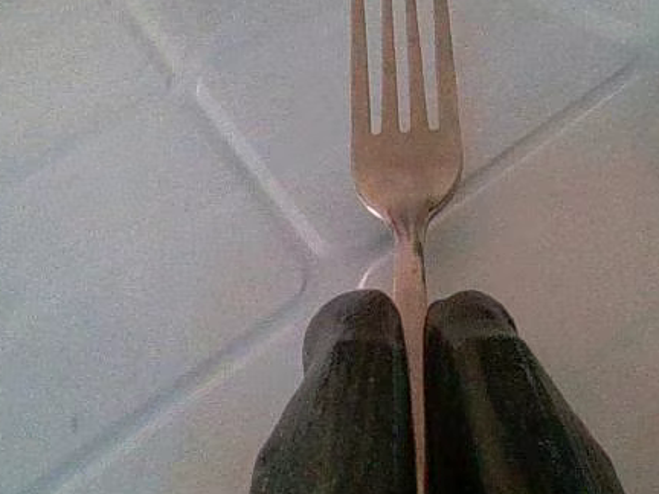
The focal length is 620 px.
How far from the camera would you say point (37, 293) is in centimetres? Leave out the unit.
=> 14.7
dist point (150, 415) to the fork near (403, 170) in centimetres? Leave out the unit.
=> 7.1
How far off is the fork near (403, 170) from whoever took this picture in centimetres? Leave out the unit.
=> 13.3
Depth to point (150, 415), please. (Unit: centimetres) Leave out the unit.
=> 11.6
